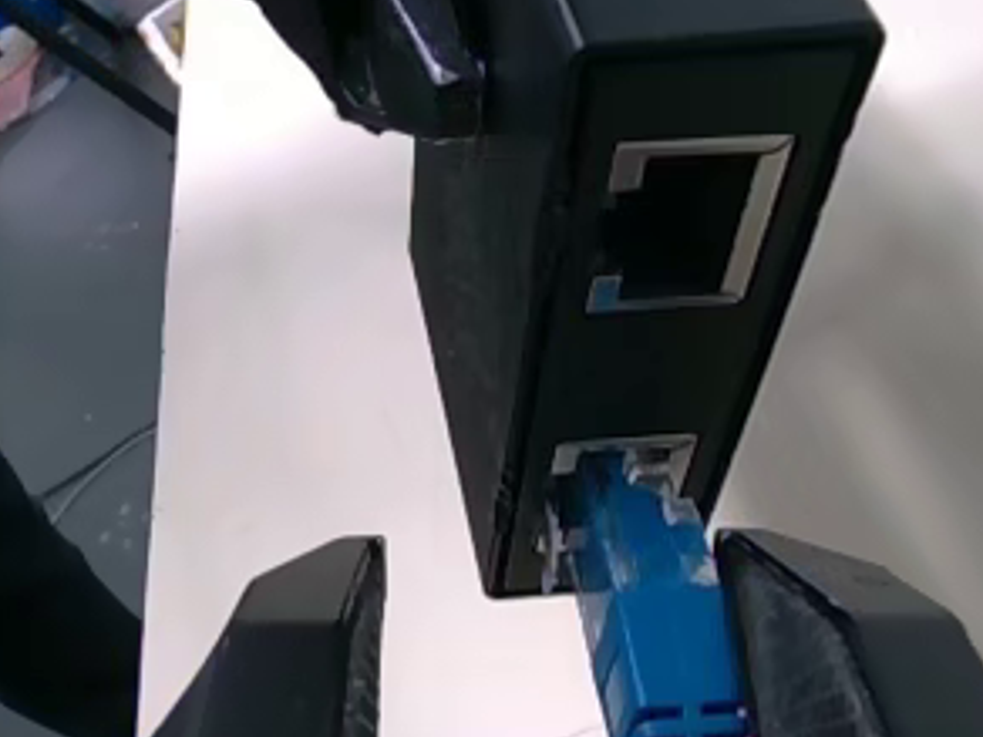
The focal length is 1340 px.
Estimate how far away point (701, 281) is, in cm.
9.2
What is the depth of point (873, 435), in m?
0.22
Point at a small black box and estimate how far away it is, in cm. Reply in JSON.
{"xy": [611, 247], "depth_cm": 9.0}
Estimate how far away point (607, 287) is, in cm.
9.2
